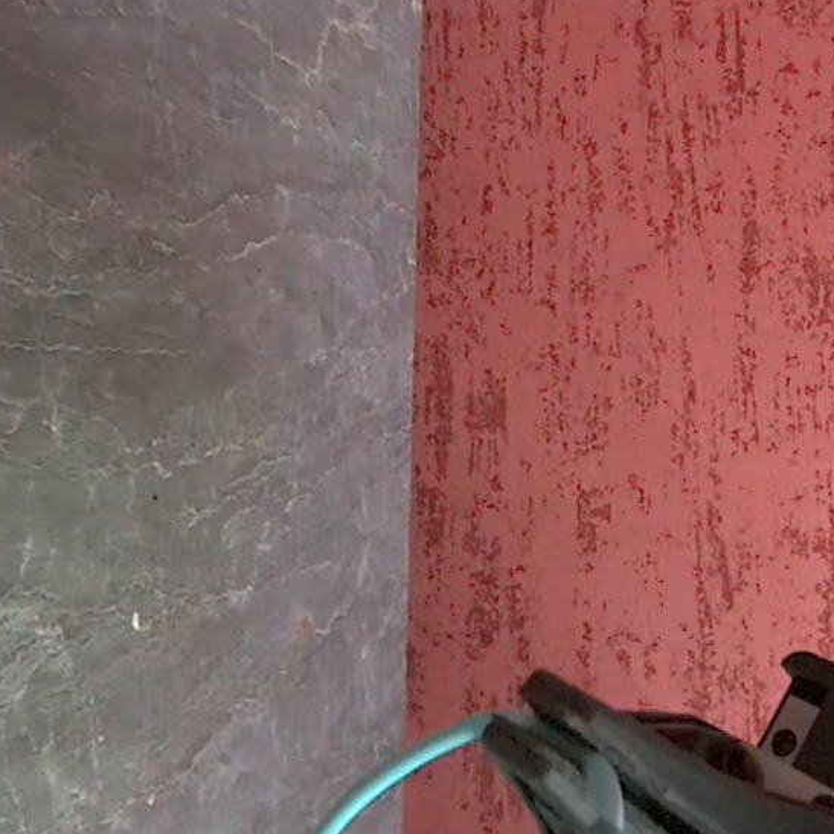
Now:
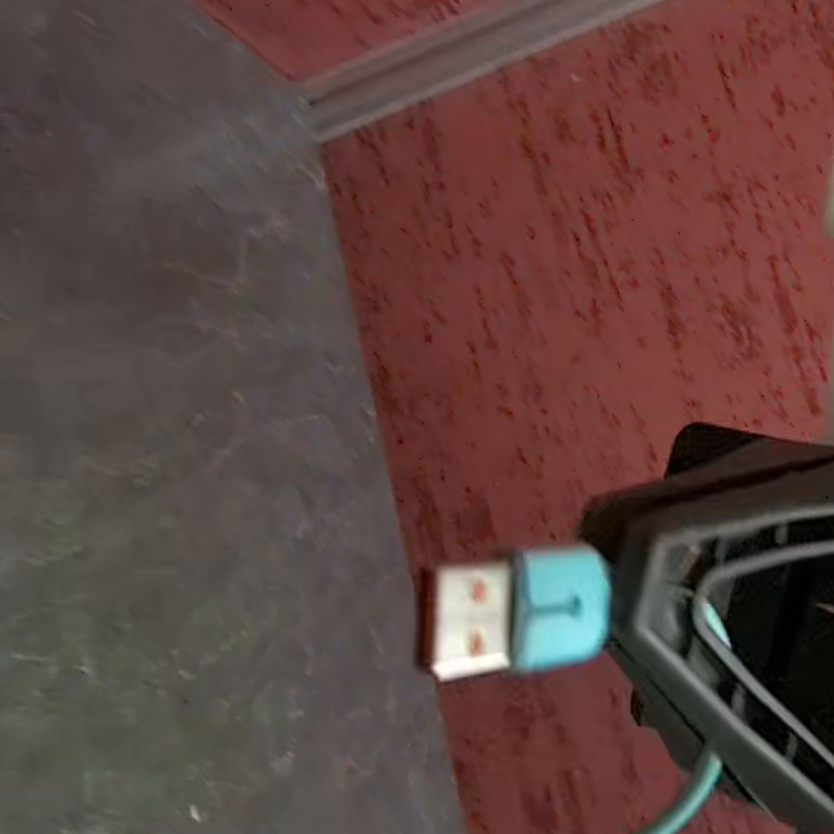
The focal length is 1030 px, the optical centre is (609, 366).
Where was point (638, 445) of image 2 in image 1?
[679, 380]
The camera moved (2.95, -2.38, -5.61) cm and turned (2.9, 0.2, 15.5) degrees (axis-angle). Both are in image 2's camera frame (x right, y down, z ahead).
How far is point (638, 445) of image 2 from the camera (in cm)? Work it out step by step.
Same point in image 1: (679, 380)
Lens distortion: small
With the camera's turn undone = (679, 380) rotated by (-2.9, -0.2, -15.5) degrees = (684, 413)
Disparity in x = 684 − 638 = 46 px
Pixels from centre = 684 − 609 = 75 px
Depth = (focal length × move right − pixels from centre × move ahead) ÷ disparity = (1030 × 2.95 − 75 × (-5.61)) ÷ 46 = (3038.5 − (-420.75)) ÷ 46 = 3459.25 ÷ 46 = 75.2 cm
